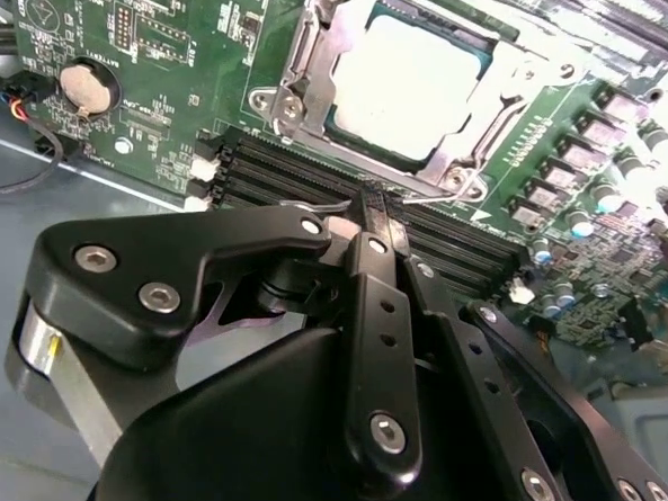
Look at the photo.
Okay, the spot at (594,395) versus the spot at (474,345): which one's closer to the camera?
Answer: The spot at (474,345) is in front.
Okay, the spot at (30,285) versus the cpu @ (413,79): which one's closer to the camera?
Answer: The spot at (30,285) is in front.
Okay, the spot at (330,363) versus the spot at (393,137): which one's closer to the camera?
Answer: The spot at (330,363) is in front.
Okay, the spot at (263,33) versus the spot at (3,23): which one's closer to the camera?
Answer: The spot at (263,33) is in front.
Checking: how far is the cpu @ (413,79) from the spot at (263,33)?
Answer: 5.5 centimeters or so.
What's the distance between the spot at (30,285) and the spot at (393,137)?
Answer: Around 12.7 centimeters, point to point.
